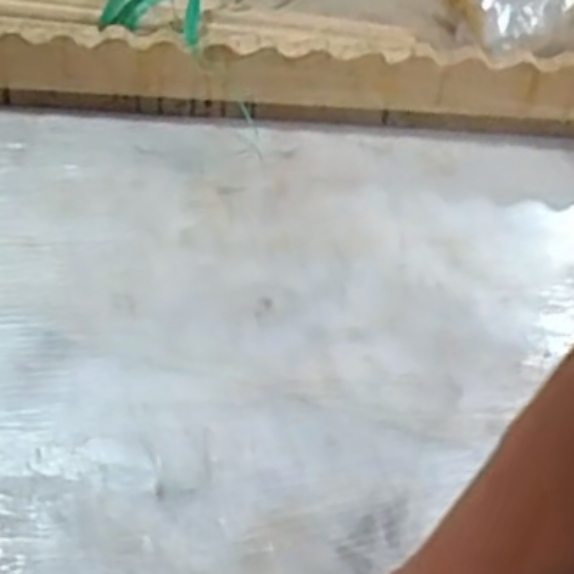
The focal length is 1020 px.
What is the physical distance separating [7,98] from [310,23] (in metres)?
0.282

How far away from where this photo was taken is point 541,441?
1.363 feet

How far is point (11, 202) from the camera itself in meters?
0.753

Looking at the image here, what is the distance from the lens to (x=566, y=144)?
2.959ft

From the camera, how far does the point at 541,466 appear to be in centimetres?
41.5

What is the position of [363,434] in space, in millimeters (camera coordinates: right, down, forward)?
(46, 91, 636)

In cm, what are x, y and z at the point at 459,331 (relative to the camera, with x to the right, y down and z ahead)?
(11.7, 3.1, 71.5)

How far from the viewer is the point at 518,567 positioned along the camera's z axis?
421 millimetres

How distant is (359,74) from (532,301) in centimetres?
24.5

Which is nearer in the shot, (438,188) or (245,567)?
(245,567)

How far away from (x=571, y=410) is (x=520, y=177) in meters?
0.475

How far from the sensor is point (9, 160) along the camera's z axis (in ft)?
2.589

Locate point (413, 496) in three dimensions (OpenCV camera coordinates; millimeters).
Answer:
(73, 122, 606)

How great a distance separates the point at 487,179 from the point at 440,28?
0.603 ft

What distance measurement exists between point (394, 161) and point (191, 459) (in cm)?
35.6

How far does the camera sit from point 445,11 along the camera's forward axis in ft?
3.145

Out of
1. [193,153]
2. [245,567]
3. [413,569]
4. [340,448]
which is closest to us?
[413,569]

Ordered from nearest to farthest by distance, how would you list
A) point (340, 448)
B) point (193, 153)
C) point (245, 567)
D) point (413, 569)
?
point (413, 569) → point (245, 567) → point (340, 448) → point (193, 153)

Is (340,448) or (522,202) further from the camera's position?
(522,202)

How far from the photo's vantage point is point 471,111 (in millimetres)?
894

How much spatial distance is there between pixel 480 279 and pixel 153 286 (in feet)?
0.786

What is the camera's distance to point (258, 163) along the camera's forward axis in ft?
2.710
